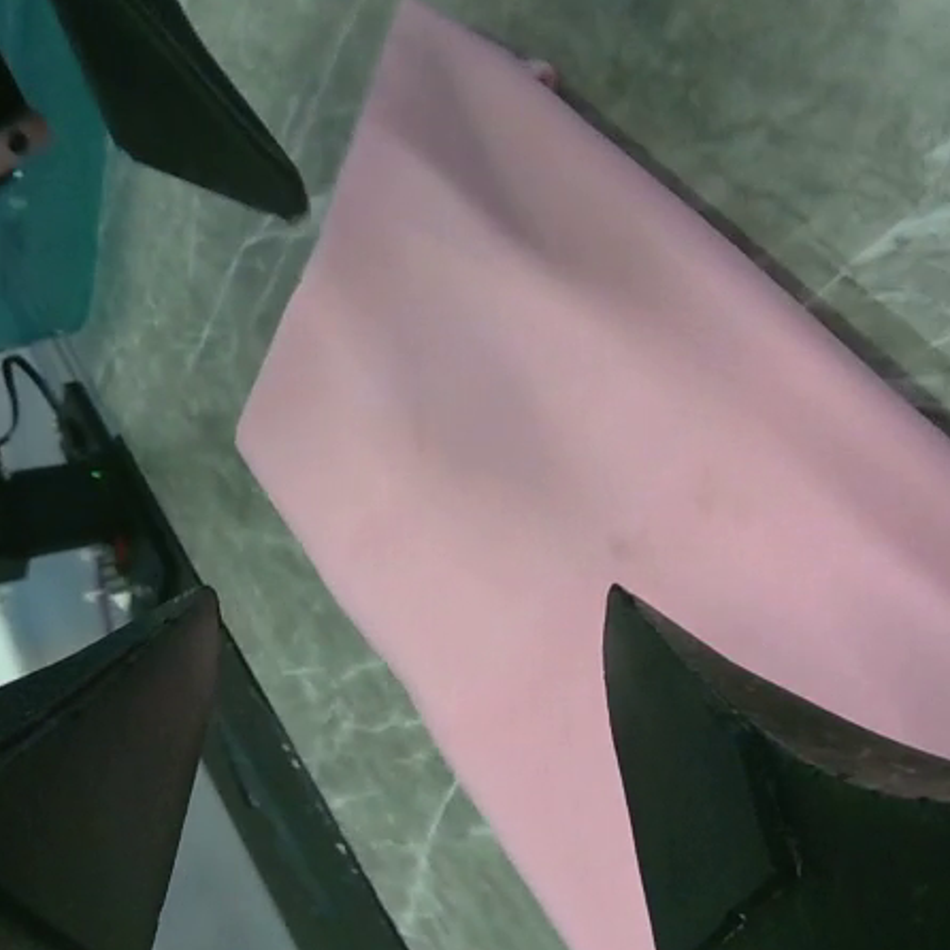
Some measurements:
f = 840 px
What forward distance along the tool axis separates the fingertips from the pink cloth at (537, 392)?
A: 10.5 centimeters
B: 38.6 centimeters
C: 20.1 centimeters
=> A
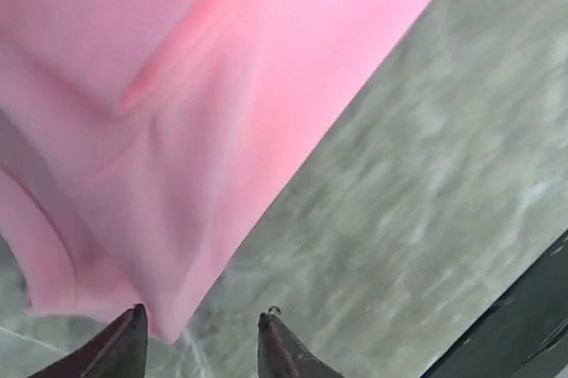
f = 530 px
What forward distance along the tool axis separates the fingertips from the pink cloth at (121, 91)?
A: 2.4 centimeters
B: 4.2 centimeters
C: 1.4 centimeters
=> B
